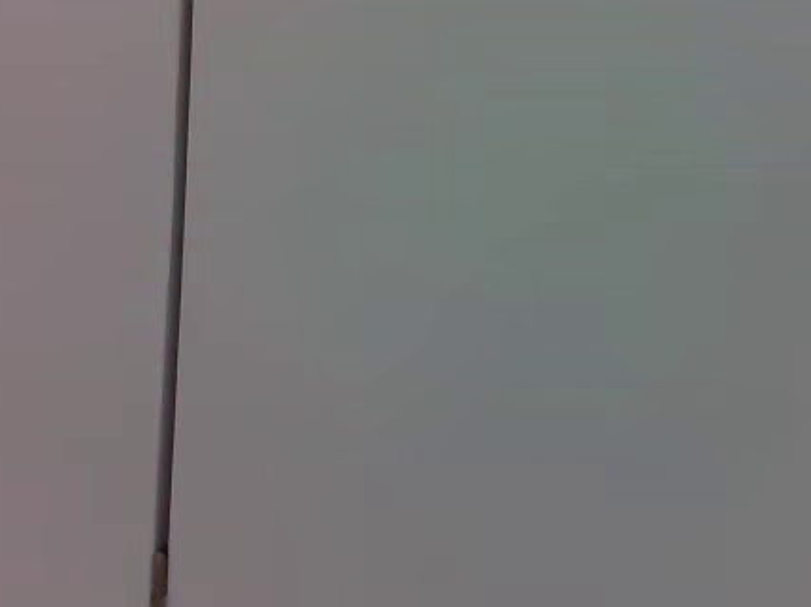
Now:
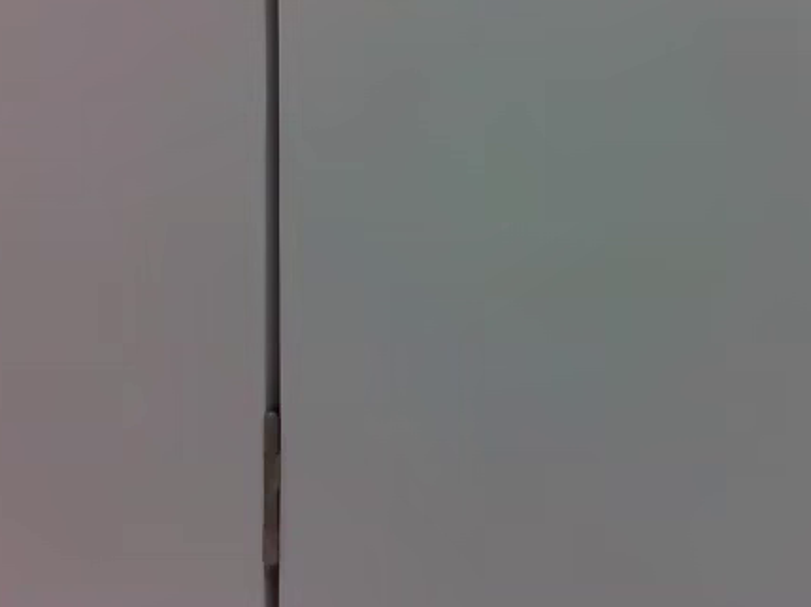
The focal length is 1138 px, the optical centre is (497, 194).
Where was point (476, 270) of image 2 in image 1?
[366, 413]
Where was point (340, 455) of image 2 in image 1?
[225, 597]
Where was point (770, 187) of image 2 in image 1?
[645, 338]
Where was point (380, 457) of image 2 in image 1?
[265, 600]
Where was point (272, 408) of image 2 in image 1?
[160, 548]
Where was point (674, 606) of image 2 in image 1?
out of view
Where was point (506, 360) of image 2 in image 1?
[393, 503]
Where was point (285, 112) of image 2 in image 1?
[189, 257]
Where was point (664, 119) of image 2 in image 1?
[548, 272]
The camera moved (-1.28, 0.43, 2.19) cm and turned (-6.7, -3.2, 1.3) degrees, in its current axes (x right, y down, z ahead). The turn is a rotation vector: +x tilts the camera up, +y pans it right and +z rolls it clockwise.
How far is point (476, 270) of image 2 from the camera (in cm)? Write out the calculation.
Same point in image 1: (366, 413)
Lens distortion: small
Without the rotation = (366, 413) rotated by (6.7, 3.2, -1.3) degrees = (435, 279)
Shift in x = 435 - 476 = -41 px
Pixels from centre = 435 - 497 = -62 px
Depth = (focal length * move right - pixels from centre * move ahead) / shift = (1138 * (-1.28) - (-62) * 2.19) / (-41) = (-1456.64 - (-135.78)) / (-41) = -1320.86 / (-41) = 32.2 cm
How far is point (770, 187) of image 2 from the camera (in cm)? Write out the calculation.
Same point in image 1: (645, 338)
Lens distortion: small
Without the rotation = (645, 338) rotated by (6.7, 3.2, -1.3) degrees = (711, 201)
Shift in x = 711 - 770 = -59 px
Pixels from centre = 711 - 497 = 214 px
Depth = (focal length * move right - pixels from centre * move ahead) / shift = (1138 * (-1.28) - 214 * 2.19) / (-59) = (-1456.64 - 468.66) / (-59) = -1925.3 / (-59) = 32.6 cm
